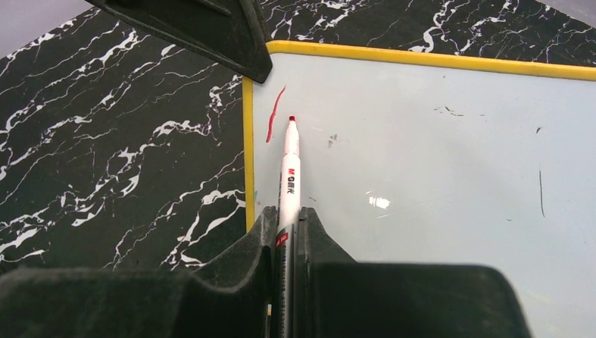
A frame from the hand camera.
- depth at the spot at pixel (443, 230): 8.1 inches
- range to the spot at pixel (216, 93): 15.8 inches
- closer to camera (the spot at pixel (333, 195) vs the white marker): The white marker
